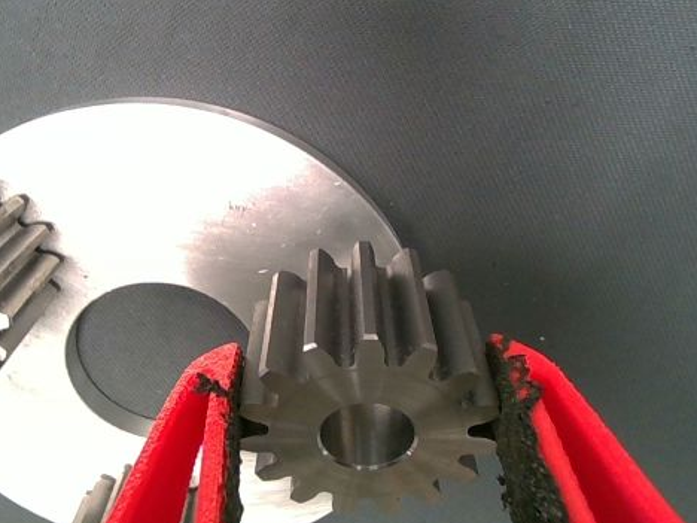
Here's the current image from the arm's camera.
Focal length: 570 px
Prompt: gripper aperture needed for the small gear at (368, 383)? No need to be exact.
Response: 4 centimetres, roughly.

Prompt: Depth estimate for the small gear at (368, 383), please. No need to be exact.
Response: Around 8 centimetres.

